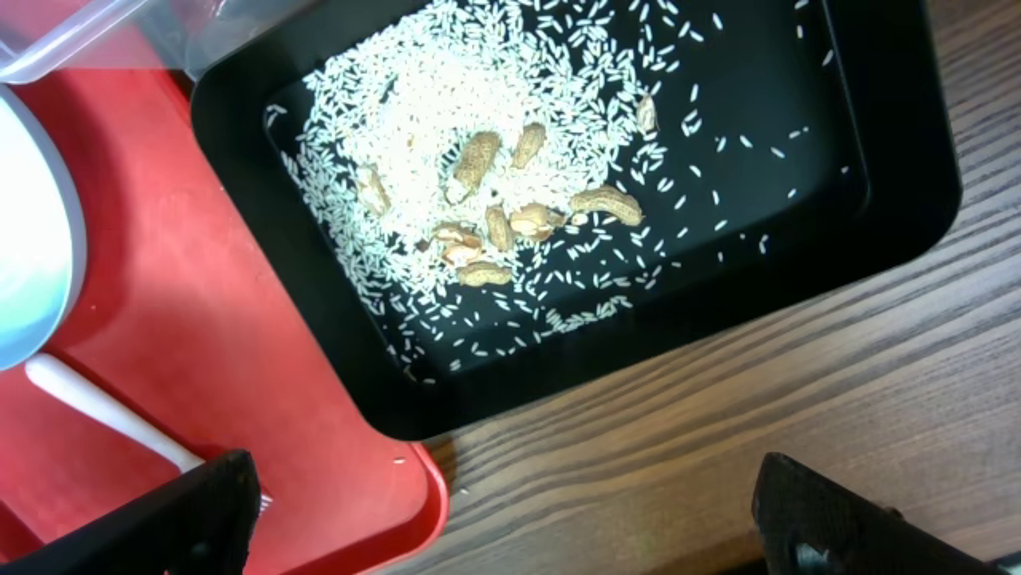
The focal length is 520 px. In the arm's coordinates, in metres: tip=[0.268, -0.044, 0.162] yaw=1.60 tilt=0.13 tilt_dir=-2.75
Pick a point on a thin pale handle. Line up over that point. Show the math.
Thin pale handle: pixel (55, 377)
Going straight down, the gripper lands at: (524, 255)
Gap right in the image ≈ -0.266 m
Gap up in the image ≈ -0.075 m
Image right, in the arm's axes = (cos(yaw), sin(yaw)) = (cos(1.60), sin(1.60)) = (-0.029, 1.000)
Image up, in the arm's axes = (-sin(yaw), cos(yaw)) = (-1.000, -0.029)
Move = gap right × image right + gap up × image up = -0.266 × (-0.029, 1.000) + (-0.075) × (-1.000, -0.029) = (0.083, -0.264) m
New position = tip + move = (0.268, -0.044) + (0.083, -0.264) = (0.351, -0.308) m
Distance to move = √(0.083² + (-0.264)²) = 0.277 m
Lined up to begin with (within 0.02 m)? 0.277 ≥ 0.02, so no
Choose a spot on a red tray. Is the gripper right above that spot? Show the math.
Red tray: pixel (182, 334)
Going straight down, the gripper lands at: (524, 255)
Gap right in the image ≈ -0.190 m
Gap up in the image ≈ -0.049 m
Image right, in the arm's axes = (cos(yaw), sin(yaw)) = (cos(1.60), sin(1.60)) = (-0.029, 1.000)
Image up, in the arm's axes = (-sin(yaw), cos(yaw)) = (-1.000, -0.029)
Move = gap right × image right + gap up × image up = -0.190 × (-0.029, 1.000) + (-0.049) × (-1.000, -0.029) = (0.055, -0.189) m
New position = tip + move = (0.268, -0.044) + (0.055, -0.189) = (0.323, -0.233) m
Distance to move = √(0.055² + (-0.189)²) = 0.197 m
Lined up (within 0.02 m)? 0.197 ≥ 0.02, so no
